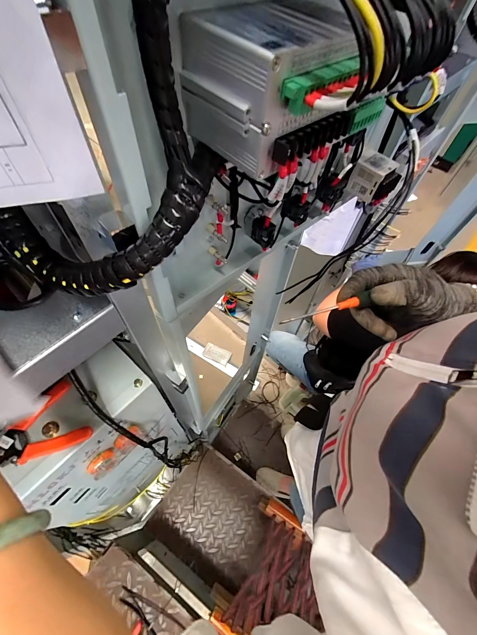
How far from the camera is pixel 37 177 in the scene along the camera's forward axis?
0.163 metres

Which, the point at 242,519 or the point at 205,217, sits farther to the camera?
the point at 242,519

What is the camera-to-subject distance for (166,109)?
0.569 ft

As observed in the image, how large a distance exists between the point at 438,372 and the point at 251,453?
3.670 ft

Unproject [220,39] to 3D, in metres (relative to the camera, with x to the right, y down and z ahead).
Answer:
(-0.010, -0.155, 0.158)

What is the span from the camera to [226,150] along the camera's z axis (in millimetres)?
204

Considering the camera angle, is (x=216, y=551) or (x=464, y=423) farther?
(x=216, y=551)

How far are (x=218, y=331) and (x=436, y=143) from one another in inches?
60.16

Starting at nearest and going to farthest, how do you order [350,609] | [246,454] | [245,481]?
[350,609] → [245,481] → [246,454]

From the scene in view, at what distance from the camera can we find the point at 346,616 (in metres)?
0.175

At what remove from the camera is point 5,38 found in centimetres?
11.7

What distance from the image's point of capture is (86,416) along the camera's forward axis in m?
0.408

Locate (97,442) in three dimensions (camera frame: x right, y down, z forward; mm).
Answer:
(-211, 187, 422)

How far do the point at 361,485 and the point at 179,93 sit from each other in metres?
0.320

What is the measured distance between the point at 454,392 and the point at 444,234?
62.88 inches

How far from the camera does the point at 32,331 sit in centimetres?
29.3

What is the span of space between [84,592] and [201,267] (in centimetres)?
31.2

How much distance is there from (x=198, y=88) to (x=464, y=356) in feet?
0.923

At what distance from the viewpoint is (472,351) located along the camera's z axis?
0.229 metres

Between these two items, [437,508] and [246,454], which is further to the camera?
[246,454]

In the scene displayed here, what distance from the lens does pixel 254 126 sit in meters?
0.174

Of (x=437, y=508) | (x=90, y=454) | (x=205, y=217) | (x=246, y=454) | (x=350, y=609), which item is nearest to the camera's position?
(x=437, y=508)

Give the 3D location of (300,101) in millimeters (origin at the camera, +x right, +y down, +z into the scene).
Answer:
(35, -124, 162)
